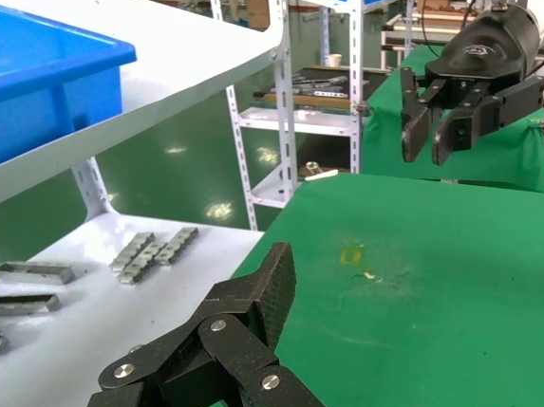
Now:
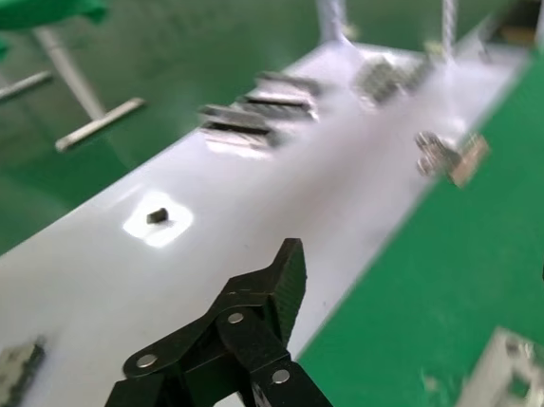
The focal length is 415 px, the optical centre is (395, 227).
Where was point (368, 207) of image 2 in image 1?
hidden
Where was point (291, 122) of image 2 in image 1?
[35, 317]
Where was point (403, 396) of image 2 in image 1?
out of view
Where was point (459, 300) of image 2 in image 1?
out of view
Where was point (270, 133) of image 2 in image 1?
[1, 338]
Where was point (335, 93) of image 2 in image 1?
[92, 274]
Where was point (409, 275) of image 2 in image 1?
out of view
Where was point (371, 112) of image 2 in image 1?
[128, 292]
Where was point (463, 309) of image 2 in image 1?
out of view
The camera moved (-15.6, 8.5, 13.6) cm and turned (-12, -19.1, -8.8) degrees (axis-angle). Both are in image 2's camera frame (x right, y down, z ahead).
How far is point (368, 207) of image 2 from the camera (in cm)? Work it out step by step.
Same point in image 1: hidden, so can't triangulate
Depth by eye ~ 49.8 cm
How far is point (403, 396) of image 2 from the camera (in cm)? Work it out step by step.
Same point in image 1: out of view, so can't triangulate
Depth by eye ~ 24.7 cm
